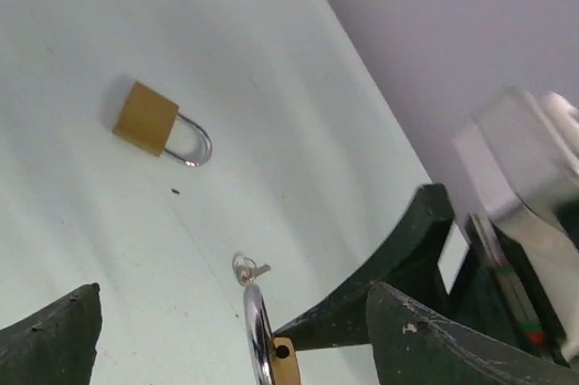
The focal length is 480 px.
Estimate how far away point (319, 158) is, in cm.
60.1
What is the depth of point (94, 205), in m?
0.419
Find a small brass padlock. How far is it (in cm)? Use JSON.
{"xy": [147, 118], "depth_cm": 46.0}
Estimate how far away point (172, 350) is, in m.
0.412
